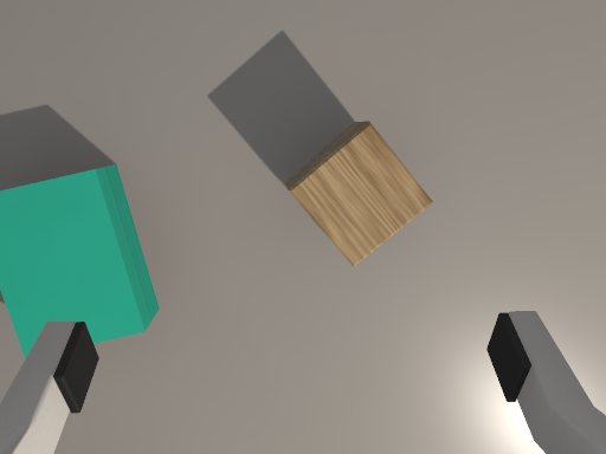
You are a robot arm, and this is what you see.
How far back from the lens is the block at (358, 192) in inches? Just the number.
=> 8.4
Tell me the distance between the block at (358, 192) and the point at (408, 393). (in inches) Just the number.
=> 5.1
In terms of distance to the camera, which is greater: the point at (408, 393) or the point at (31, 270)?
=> point at (408, 393)
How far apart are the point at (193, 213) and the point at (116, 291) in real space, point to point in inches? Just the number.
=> 2.1
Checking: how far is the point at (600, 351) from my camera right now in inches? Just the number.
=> 11.1
